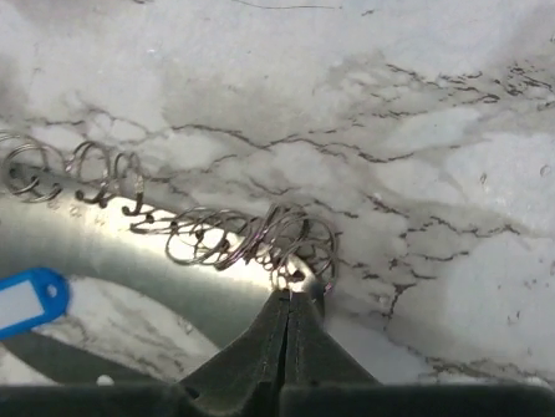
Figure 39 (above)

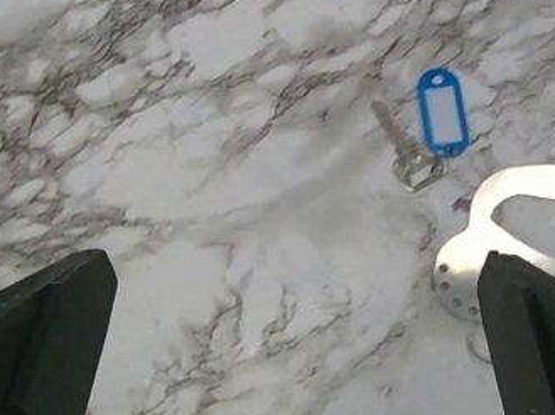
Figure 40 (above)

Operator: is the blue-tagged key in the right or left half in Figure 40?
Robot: right
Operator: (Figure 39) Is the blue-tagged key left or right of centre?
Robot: left
